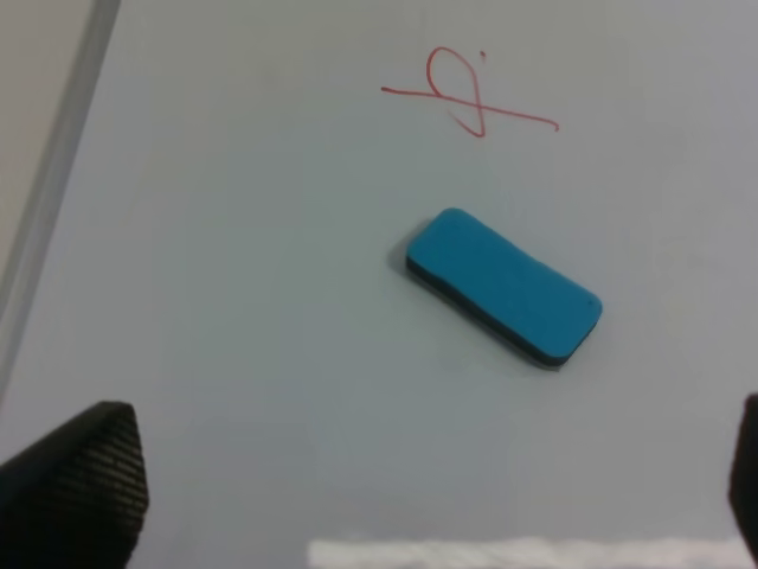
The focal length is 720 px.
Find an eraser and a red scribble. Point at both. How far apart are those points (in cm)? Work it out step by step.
Eraser: pixel (522, 299), depth ≈ 39.7 cm
Red scribble: pixel (435, 94), depth ≈ 47.6 cm
Gap across the image ≈ 13.9 cm
Depth gap = 47.6 - 39.7 = 7.9 cm
Total distance = √(gap across the image² + depth gap²) = √(13.9² + 7.9²) = 16.0 cm
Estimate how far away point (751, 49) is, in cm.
50.4
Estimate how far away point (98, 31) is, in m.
0.486
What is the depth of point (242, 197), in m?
0.438
